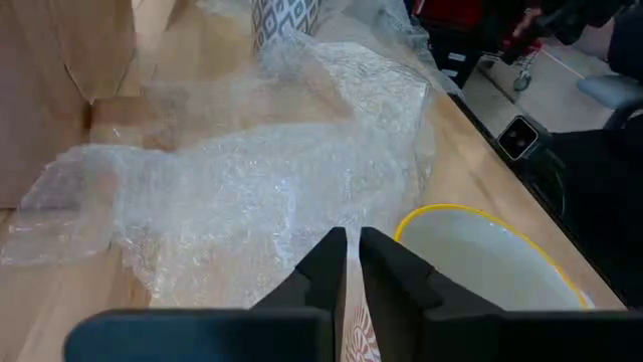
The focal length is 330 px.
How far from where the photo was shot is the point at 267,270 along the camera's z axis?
214 millimetres

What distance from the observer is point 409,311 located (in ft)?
0.20

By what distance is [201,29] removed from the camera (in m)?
0.40

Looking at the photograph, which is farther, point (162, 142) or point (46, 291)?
point (162, 142)

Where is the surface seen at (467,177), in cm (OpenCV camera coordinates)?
(14.6, -0.8, 33.0)

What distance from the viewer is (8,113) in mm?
167

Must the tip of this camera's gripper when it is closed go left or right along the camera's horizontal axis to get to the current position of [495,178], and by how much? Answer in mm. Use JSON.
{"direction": "right", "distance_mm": 172}

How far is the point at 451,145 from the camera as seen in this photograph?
36.6 centimetres

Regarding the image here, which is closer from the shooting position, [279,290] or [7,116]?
[279,290]

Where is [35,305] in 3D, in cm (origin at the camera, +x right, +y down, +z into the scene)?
(-14.5, 6.0, 16.2)

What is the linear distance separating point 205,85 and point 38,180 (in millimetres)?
169

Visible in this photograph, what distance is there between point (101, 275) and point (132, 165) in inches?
3.06

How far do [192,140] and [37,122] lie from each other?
0.326ft

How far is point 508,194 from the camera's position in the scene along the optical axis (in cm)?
33.2

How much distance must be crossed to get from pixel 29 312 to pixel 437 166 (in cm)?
32.1

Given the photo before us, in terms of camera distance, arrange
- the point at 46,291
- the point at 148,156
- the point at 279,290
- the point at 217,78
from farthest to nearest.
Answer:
1. the point at 217,78
2. the point at 148,156
3. the point at 46,291
4. the point at 279,290

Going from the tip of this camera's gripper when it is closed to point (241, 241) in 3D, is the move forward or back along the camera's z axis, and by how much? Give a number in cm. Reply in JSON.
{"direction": "forward", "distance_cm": 11.2}

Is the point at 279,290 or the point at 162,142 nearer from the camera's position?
the point at 279,290

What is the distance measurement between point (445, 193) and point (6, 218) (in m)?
0.32

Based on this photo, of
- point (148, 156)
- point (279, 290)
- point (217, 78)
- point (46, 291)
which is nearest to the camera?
point (279, 290)

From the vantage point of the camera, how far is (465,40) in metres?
0.74

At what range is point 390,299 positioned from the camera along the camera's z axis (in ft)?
0.24

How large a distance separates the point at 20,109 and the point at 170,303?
5.17 inches

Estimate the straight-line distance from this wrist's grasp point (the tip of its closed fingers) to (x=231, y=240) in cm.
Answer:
13.4

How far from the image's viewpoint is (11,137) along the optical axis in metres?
0.17

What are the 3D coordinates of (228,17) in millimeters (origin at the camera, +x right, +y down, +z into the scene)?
(-132, -231, 445)

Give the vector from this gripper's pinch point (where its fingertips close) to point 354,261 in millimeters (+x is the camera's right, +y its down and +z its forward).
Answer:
(9, 29, 95)
